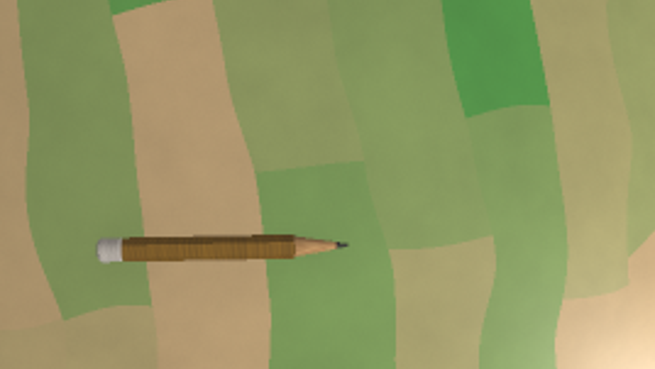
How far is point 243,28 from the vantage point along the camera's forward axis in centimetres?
22.8

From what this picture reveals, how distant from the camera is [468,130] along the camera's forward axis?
0.813 ft

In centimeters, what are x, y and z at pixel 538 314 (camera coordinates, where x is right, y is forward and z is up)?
(11.4, 25.9, -6.6)

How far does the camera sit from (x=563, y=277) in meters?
0.261

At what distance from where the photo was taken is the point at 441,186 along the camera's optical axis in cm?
24.6

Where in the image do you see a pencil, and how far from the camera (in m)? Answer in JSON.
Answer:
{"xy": [208, 248], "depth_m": 0.219}

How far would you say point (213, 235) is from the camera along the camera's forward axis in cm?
22.9

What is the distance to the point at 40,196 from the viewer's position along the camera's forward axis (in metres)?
0.215

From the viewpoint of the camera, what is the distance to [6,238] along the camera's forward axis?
0.212 meters

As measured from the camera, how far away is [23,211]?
213 mm
